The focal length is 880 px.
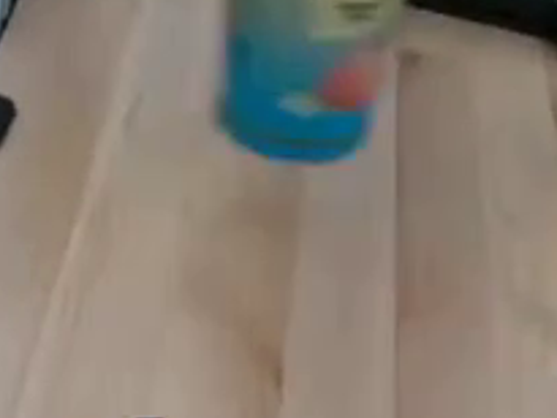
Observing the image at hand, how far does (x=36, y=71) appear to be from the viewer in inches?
17.31

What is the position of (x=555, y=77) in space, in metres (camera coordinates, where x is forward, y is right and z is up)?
(0.517, 0.164, 0.078)

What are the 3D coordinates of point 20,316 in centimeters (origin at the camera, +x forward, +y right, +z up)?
(34.6, -9.6, -4.1)

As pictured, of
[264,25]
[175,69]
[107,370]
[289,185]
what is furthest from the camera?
[175,69]

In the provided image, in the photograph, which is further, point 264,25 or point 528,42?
point 528,42

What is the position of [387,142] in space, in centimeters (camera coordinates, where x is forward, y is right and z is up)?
(45.1, 5.6, 3.3)

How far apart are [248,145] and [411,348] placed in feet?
0.423

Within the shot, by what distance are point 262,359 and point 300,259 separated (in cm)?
5.7

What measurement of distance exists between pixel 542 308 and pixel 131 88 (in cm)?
22.1

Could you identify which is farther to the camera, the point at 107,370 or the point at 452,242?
the point at 452,242

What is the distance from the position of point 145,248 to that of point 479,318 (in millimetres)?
146

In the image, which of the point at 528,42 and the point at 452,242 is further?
the point at 528,42

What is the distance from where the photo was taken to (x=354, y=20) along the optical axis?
14.70 inches

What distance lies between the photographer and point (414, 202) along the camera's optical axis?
1.395 ft

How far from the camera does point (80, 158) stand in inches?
16.03

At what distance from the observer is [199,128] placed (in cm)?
43.4

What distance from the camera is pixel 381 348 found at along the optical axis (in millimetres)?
363

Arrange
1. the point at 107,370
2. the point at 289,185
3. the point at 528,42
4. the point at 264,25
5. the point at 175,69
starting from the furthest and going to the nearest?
1. the point at 528,42
2. the point at 175,69
3. the point at 289,185
4. the point at 264,25
5. the point at 107,370

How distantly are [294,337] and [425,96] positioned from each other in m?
0.182

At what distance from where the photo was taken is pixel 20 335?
0.341m

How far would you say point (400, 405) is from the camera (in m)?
0.345

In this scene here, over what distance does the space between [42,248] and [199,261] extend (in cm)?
6.2

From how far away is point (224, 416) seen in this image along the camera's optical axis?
330 mm
